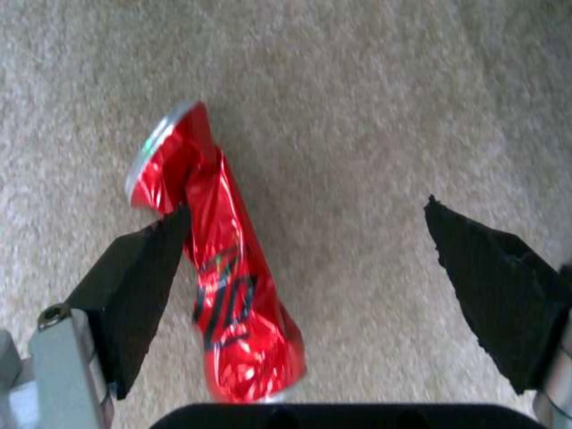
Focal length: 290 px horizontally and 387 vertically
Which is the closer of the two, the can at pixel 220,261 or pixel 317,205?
can at pixel 220,261

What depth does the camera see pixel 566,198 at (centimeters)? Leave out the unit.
24.7

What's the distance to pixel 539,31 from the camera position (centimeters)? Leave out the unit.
24.1

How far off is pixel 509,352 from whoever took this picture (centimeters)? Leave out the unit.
8.2

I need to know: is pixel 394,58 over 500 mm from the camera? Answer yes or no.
no

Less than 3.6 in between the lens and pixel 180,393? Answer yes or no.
no

